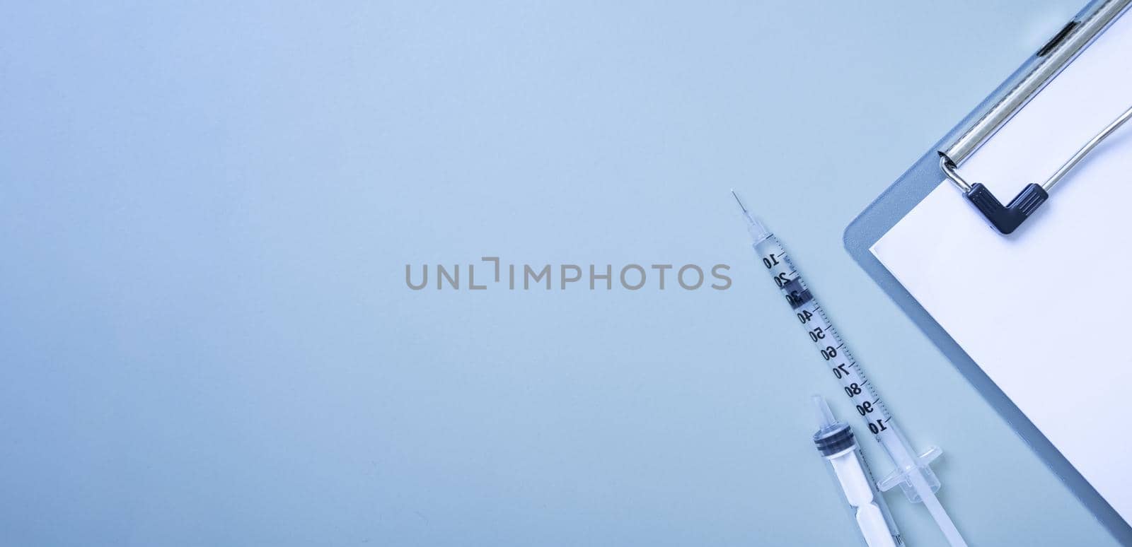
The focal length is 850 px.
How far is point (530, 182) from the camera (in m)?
0.247
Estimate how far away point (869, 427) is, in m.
0.239
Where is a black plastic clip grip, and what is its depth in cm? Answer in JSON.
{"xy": [993, 205], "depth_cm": 22.4}
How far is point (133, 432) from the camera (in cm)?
26.1
